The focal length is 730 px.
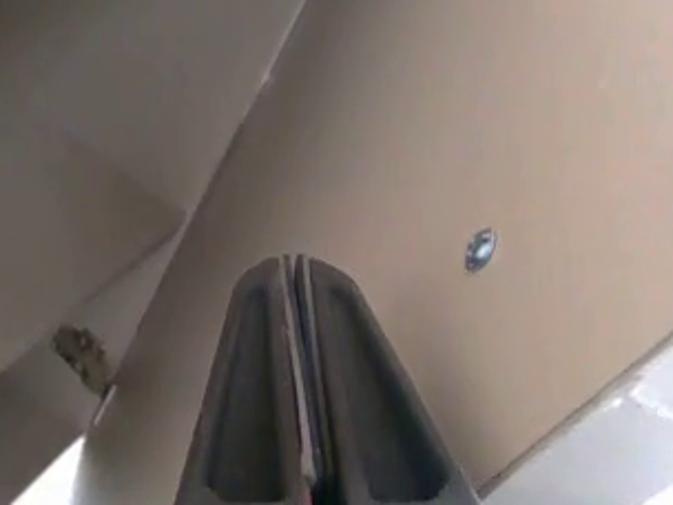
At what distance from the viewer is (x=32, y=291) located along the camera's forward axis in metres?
0.37

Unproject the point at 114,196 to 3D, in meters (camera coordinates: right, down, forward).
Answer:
(-0.148, -0.038, 0.470)

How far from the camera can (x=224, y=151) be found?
467 millimetres

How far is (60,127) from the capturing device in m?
0.48

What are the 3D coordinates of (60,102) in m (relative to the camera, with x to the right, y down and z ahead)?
(-0.184, -0.100, 0.473)

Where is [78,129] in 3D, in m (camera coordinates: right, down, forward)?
(-0.175, -0.084, 0.481)

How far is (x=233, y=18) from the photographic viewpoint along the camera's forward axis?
42.5cm

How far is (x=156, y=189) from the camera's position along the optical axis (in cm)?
48.9

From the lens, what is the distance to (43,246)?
0.40 m

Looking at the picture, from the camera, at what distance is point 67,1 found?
0.44 m

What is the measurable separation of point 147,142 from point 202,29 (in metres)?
0.09

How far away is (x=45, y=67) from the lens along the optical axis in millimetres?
464

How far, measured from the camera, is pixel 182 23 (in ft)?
1.42
